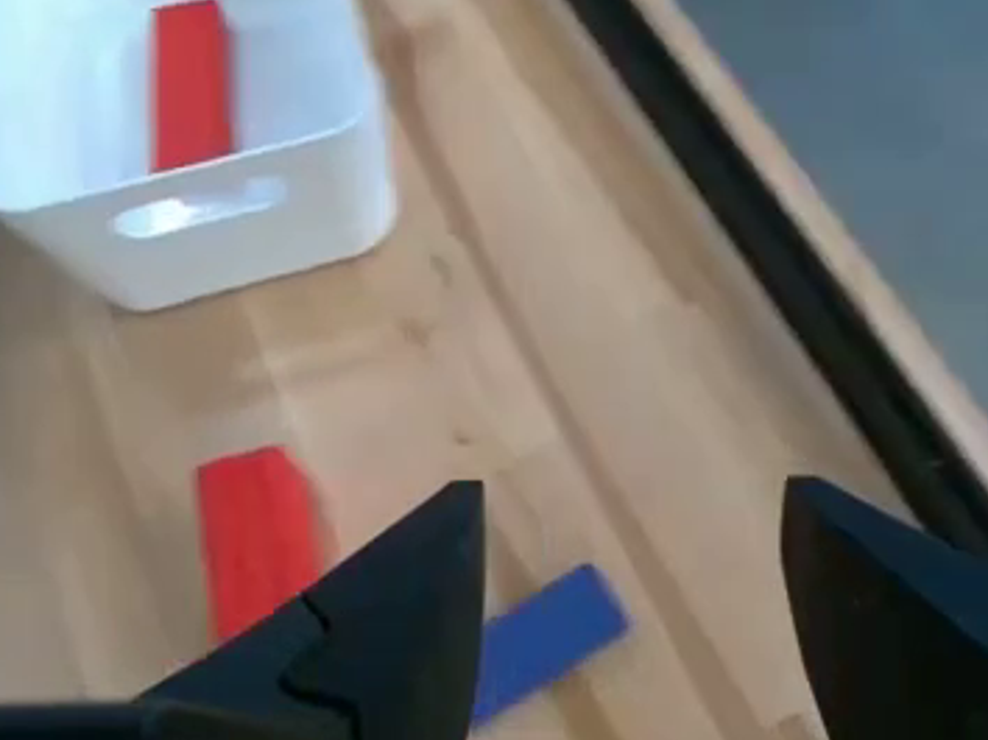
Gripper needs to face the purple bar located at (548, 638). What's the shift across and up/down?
1.5 cm left, then 12.8 cm down

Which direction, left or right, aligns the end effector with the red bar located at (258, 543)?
Left

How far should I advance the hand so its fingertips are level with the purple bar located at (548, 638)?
14.3 cm

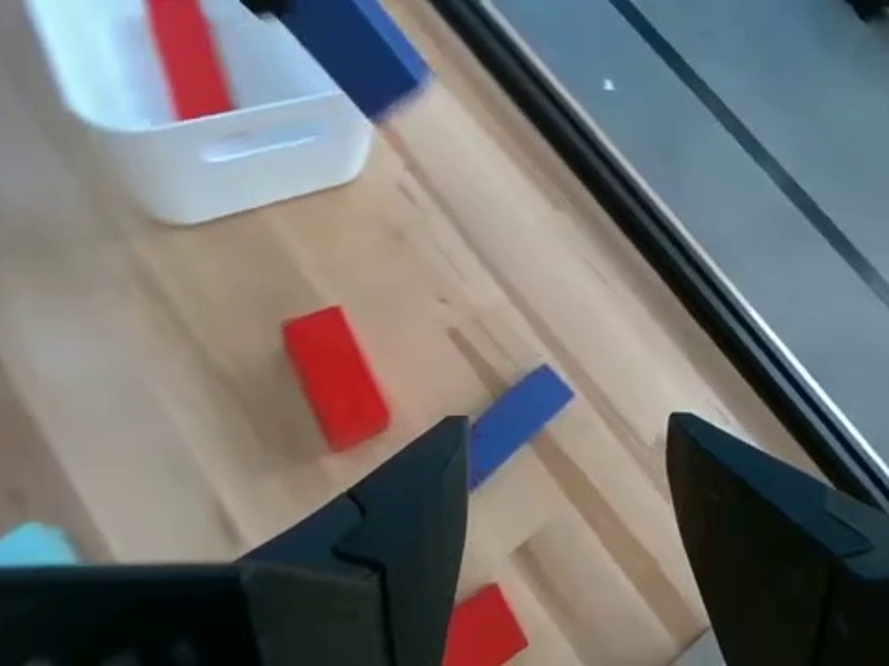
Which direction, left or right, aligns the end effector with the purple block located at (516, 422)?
Left

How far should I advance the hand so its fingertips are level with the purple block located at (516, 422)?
17.7 cm

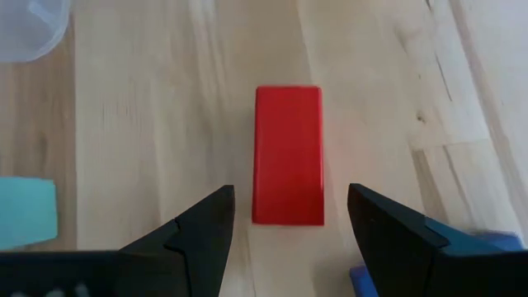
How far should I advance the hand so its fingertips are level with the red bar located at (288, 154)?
0.9 cm

